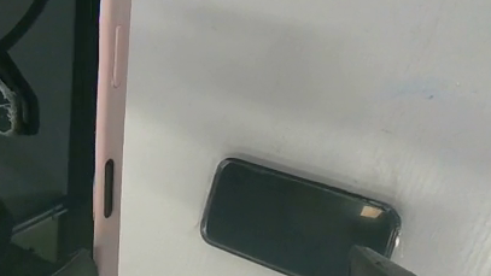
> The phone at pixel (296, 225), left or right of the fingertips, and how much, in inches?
2.2 inches to the right
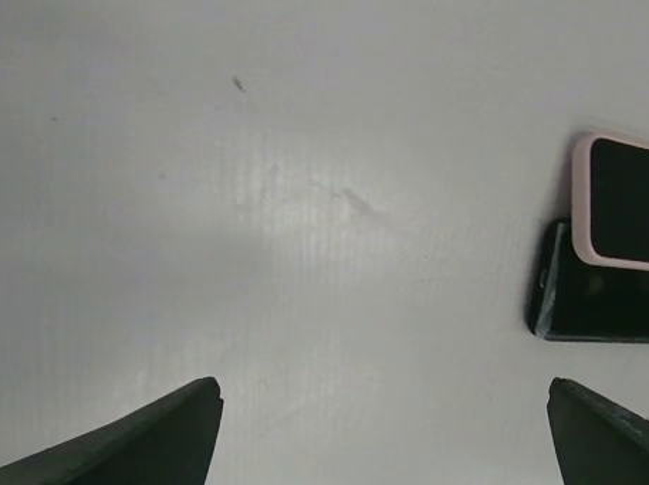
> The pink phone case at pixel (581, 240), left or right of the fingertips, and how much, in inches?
4.3 inches to the right
